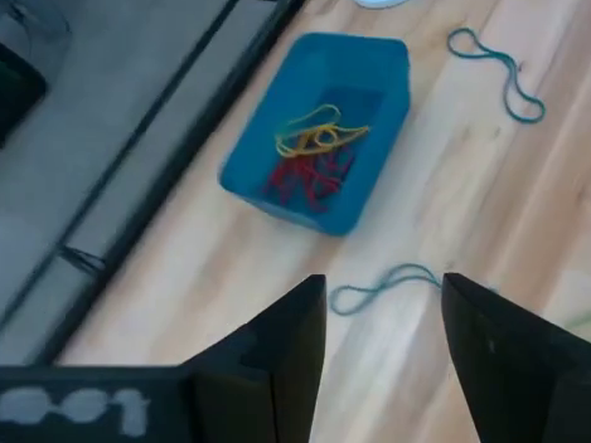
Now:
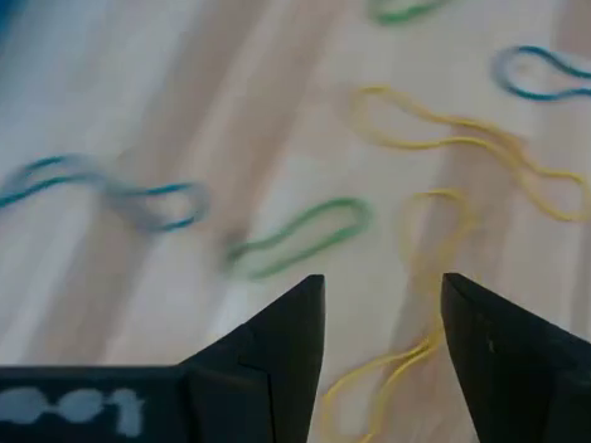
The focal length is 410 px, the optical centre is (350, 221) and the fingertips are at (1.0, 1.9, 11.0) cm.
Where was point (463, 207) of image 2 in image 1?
out of view
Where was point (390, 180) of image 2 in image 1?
out of view
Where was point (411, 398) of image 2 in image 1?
out of view
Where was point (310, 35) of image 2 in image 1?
[583, 180]
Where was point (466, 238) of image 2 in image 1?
out of view
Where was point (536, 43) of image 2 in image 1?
out of view
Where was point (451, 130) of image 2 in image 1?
out of view
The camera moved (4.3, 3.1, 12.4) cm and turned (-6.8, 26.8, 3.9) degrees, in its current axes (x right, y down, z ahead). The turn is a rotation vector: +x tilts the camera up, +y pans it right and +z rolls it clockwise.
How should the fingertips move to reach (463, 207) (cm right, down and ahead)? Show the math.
Match in image 1: out of view, so can't triangulate
Estimated depth ≈ 23.4 cm
Right of the camera = (x - centre x) × depth / focal length = (463 - 350) × 23.4 / 410 = 6.4 cm
Down from the camera = (y - centre y) × depth / focal length = (207 - 221) × 23.4 / 410 = -0.8 cm
From the fingertips = (right, down, depth) - fingertips = (6.4, -0.8, 23.4) - (1.0, 1.9, 11.0) = (5.4, -2.7, 12.4) cm
Would the fingertips close on that exact spot? no
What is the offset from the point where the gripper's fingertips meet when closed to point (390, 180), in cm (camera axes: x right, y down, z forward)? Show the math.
Match in image 1: out of view, so can't triangulate
Estimated depth ≈ 23.3 cm
Right of the camera = (x - centre x) × depth / focal length = (390 - 350) × 23.3 / 410 = 2.3 cm
Down from the camera = (y - centre y) × depth / focal length = (180 - 221) × 23.3 / 410 = -2.3 cm
From the fingertips = (right, down, depth) - fingertips = (2.3, -2.3, 23.3) - (1.0, 1.9, 11.0) = (1.3, -4.2, 12.3) cm
Would the fingertips close on that exact spot? no
